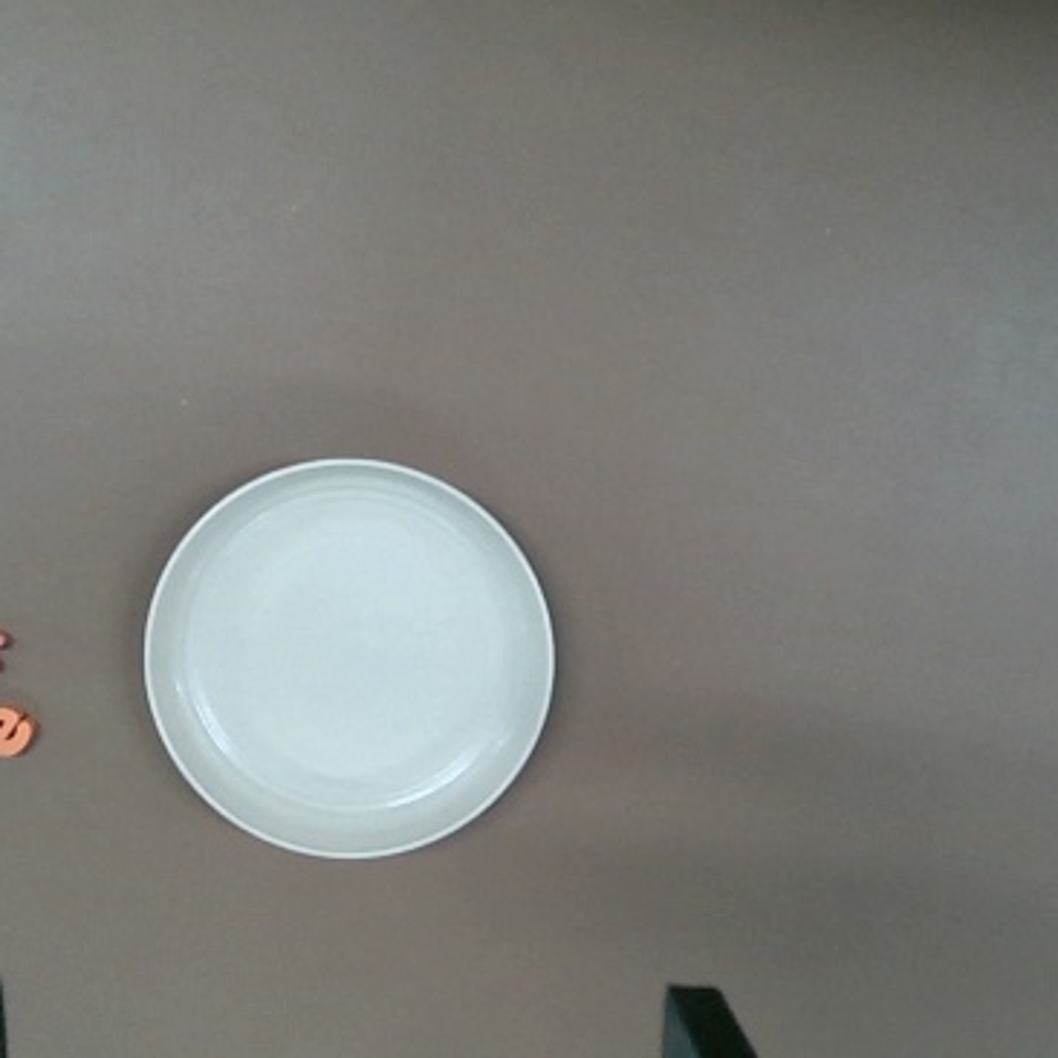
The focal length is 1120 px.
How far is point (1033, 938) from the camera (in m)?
0.591
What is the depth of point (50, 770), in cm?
58.0
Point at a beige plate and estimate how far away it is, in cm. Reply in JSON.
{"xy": [345, 657], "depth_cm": 56.4}
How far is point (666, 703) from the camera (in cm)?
57.2
